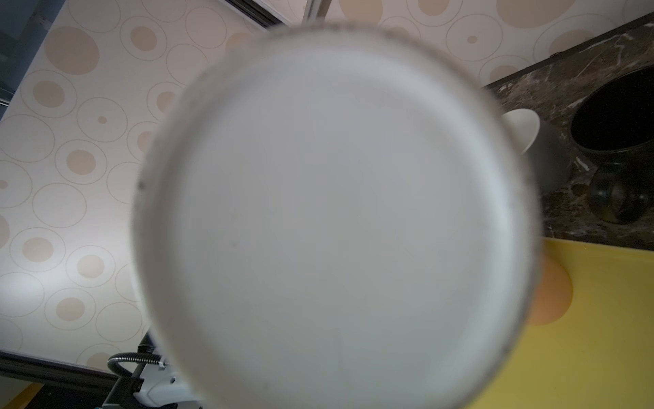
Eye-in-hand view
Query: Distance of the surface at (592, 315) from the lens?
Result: About 9.3 inches
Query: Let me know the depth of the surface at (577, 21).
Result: About 14.4 inches
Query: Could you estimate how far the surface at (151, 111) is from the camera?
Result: About 24.0 inches
